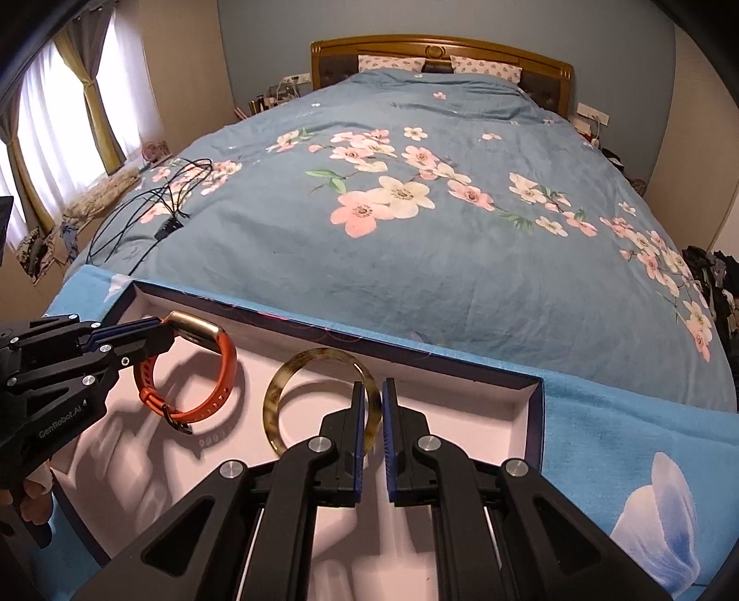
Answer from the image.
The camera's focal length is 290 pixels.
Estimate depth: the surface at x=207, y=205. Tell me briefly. Roughly 413 mm.
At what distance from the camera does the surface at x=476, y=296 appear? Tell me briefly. It's roughly 289 mm from the lens.
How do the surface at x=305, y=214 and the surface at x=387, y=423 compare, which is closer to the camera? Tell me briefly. The surface at x=387, y=423 is closer.
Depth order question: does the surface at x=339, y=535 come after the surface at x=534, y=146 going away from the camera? no
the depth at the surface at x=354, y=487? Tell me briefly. It's about 65 mm away.
